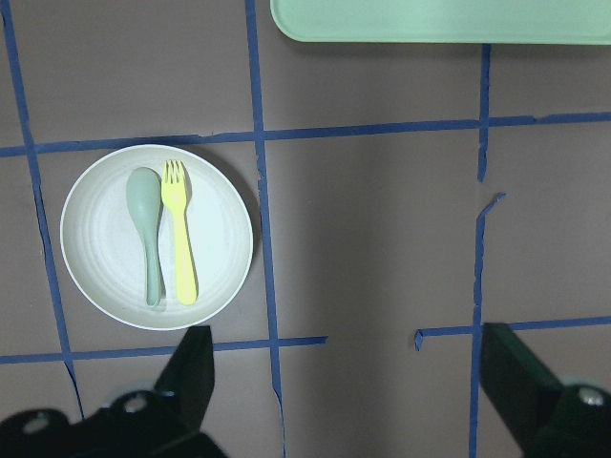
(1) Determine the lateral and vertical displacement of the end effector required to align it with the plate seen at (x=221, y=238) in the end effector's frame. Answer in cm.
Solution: left: 11.9 cm / down: 4.0 cm
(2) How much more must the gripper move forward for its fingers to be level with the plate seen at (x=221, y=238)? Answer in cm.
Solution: 32.3 cm
